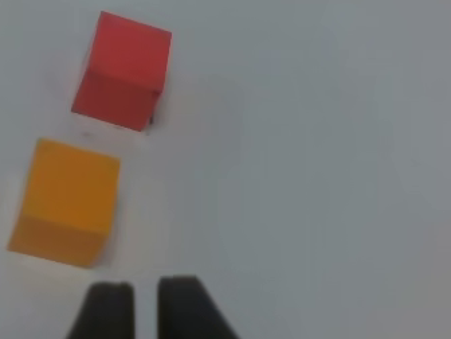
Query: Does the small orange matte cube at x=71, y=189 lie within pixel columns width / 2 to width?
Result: no
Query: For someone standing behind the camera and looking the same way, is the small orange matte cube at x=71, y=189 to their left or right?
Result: left
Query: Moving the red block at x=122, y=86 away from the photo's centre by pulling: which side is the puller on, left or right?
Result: left
